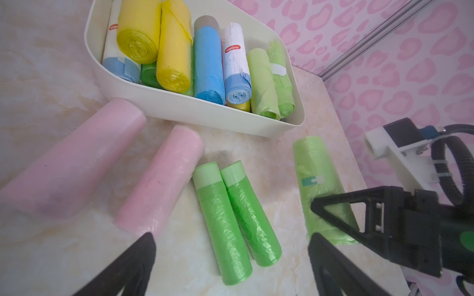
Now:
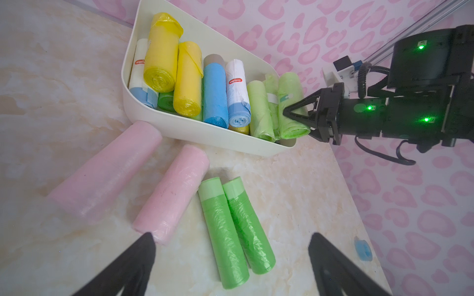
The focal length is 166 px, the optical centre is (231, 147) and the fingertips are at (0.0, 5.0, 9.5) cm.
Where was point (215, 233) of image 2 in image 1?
[213, 225]
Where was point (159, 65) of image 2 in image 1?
[135, 26]
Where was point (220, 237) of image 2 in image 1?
[218, 229]
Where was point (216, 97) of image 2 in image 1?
[209, 67]
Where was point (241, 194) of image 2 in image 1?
[242, 179]
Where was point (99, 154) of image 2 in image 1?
[66, 139]
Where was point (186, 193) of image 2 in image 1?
[176, 182]
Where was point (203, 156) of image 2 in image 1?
[196, 139]
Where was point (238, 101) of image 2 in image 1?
[237, 72]
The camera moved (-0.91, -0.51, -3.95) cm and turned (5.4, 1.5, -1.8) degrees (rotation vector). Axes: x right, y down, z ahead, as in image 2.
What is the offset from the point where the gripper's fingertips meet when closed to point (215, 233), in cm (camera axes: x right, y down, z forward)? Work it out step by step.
Match in image 1: (213, 225)
Lens distortion: small
Corrected for the turn = (213, 225) rotated by (-5.4, -1.5, 1.8) degrees = (205, 245)
Disparity in y = 245 − 233 = 12 px
Pixels from centre = 245 − 147 = 98 px
Depth = (focal length × move down − pixels from centre × move ahead) / disparity = (166 × (-0.51) − 98 × (-3.95)) / 12 = (-84.66 − (-387.1)) / 12 = 302.44 / 12 = 25.2 cm
Right of the camera ≈ -2.5 cm
Down from the camera ≈ 12.3 cm
From the fingertips = (right, down, depth) − fingertips = (-2.5, 12.3, 25.2) − (0.0, 5.0, 9.5) = (-2.5, 7.3, 15.7) cm
Would the fingertips close on that exact spot? no
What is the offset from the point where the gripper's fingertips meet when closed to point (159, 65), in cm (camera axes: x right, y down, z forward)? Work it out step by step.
Match in image 1: (135, 26)
Lens distortion: small
Corrected for the turn = (135, 26) rotated by (-5.4, -1.5, 1.8) degrees = (139, 44)
Disparity in y = 44 − 65 = -21 px
Pixels from centre = 44 − 147 = -103 px
Depth = (focal length × move down − pixels from centre × move ahead) / disparity = (166 × (-0.51) − (-103) × (-3.95)) / (-21) = (-84.66 − 406.85) / (-21) = -491.51 / (-21) = 23.4 cm
Right of the camera ≈ -10.1 cm
Down from the camera ≈ -10.9 cm
From the fingertips = (right, down, depth) − fingertips = (-10.1, -10.9, 23.4) − (0.0, 5.0, 9.5) = (-10.1, -15.9, 13.9) cm
Would the fingertips close on that exact spot? no
